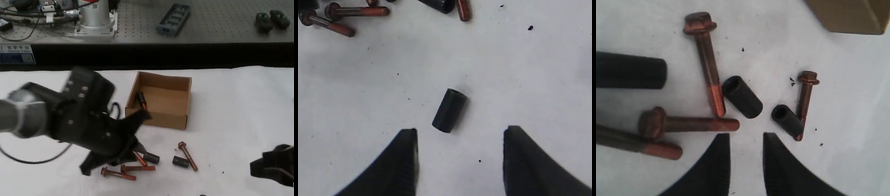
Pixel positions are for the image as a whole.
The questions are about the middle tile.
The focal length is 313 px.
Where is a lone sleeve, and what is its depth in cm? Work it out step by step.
Pixel: (449, 110)
Opposite edges: (441, 131), (459, 92)
Span in pixels = sqrt((459 - 441)^2 + (131 - 92)^2) = 43 px
True span: about 3.6 cm
Depth = focal length * true span / span in pixels = 313 * 3.6 / 43 = 26.2 cm
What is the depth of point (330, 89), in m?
0.34
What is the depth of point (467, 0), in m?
0.28
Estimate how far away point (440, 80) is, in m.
0.29
